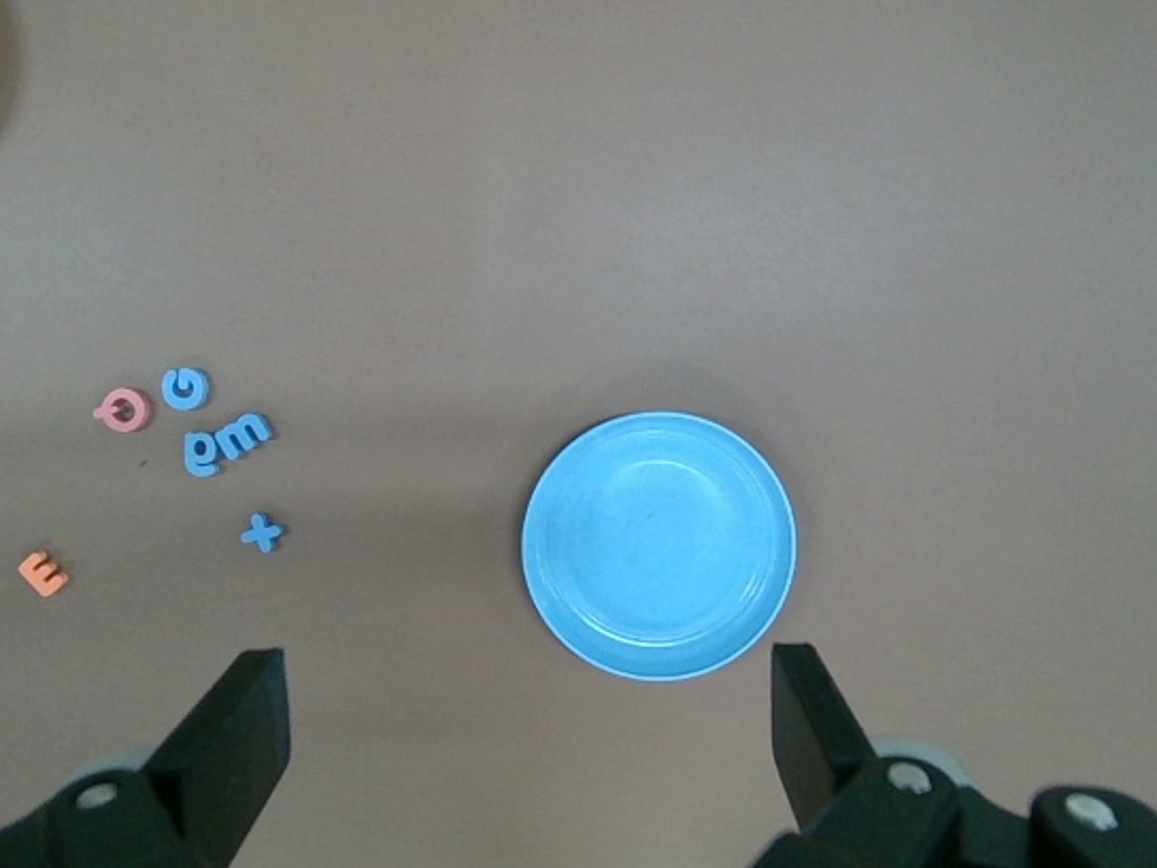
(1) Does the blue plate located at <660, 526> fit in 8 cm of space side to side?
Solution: no
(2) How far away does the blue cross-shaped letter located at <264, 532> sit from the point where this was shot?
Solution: 61.4 cm or so.
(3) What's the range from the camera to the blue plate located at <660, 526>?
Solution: Somewhere near 61.3 cm.
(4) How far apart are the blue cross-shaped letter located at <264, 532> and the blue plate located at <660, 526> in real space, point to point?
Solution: I'd say 29.6 cm.
